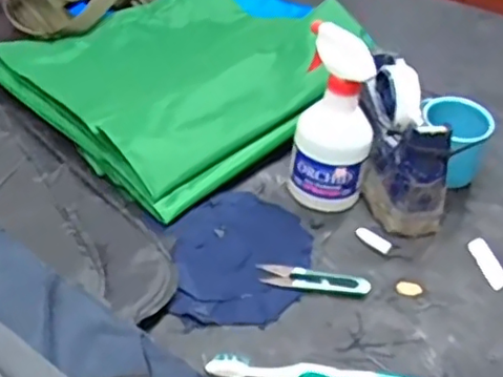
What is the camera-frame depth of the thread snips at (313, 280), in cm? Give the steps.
Opposite edges: (260, 269), (370, 283)
Physical size across the line of sight ≈ 10.2 cm
Apparent size = √((370 − 260)² + (283 − 269)²) = 111 px
Focal length ≈ 650 px
Depth = focal length × physical size / apparent size = 650 × 10.2 / 111 = 59.7 cm
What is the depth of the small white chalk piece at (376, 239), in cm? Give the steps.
Opposite edges: (356, 229), (390, 250)
Physical size across the line of sight ≈ 4.0 cm
Apparent size = √((390 − 356)² + (250 − 229)²) = 40 px
Depth = focal length × physical size / apparent size = 650 × 4.0 / 40 = 65.0 cm
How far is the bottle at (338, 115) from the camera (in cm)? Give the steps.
Opposite edges: (349, 31), (322, 211)
Physical size across the line of sight ≈ 18.7 cm
Apparent size = √((349 − 322)² + (211 − 31)²) = 182 px
Depth = focal length × physical size / apparent size = 650 × 18.7 / 182 = 66.8 cm
